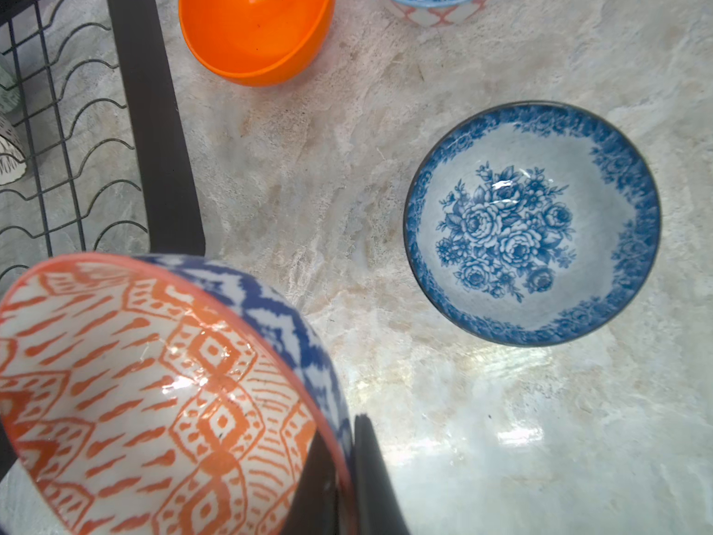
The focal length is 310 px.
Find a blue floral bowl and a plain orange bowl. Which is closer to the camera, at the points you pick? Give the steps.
Blue floral bowl: pixel (531, 213), depth ≈ 19.8 cm
Plain orange bowl: pixel (253, 24), depth ≈ 23.5 cm
Depths: 19.8 < 23.5
Answer: blue floral bowl
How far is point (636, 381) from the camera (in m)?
0.19
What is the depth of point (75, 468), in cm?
11.0
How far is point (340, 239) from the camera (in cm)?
24.1
